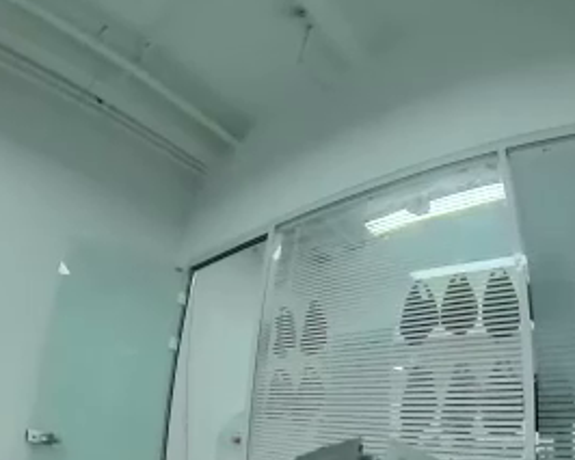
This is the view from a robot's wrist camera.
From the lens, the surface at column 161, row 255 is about 2.35 m away.
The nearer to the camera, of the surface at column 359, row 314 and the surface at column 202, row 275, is the surface at column 359, row 314.
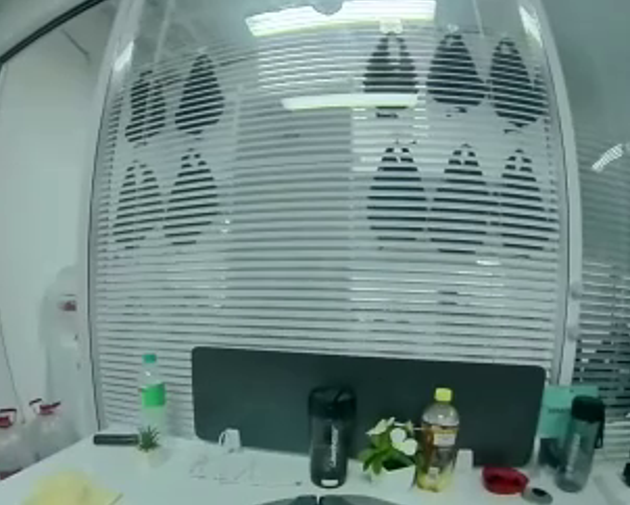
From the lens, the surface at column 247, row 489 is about 0.47 m away.
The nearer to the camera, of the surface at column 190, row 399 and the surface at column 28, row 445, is the surface at column 190, row 399.
